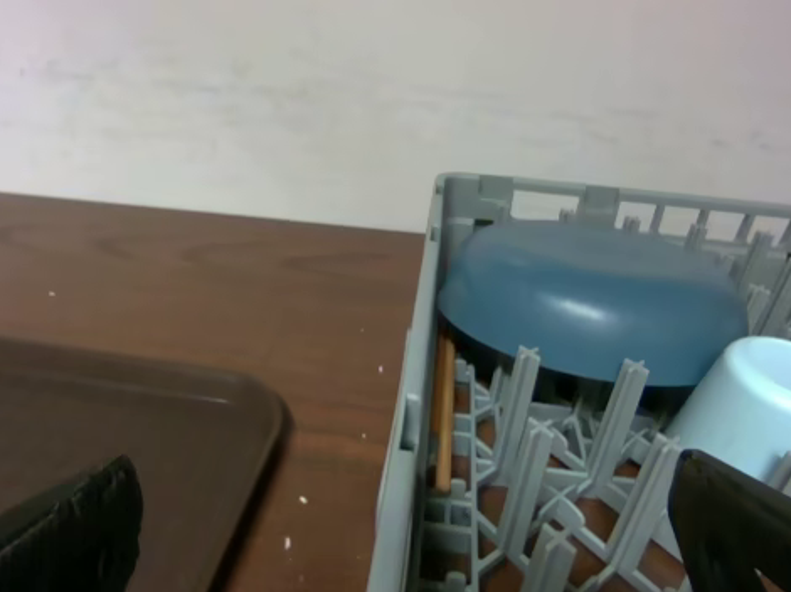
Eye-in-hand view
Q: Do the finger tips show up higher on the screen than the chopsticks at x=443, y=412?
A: no
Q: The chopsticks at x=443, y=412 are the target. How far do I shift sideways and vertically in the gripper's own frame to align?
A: right by 1 inch and down by 5 inches
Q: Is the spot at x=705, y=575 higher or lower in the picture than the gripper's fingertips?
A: lower
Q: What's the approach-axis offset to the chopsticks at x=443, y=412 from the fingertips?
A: 8 inches
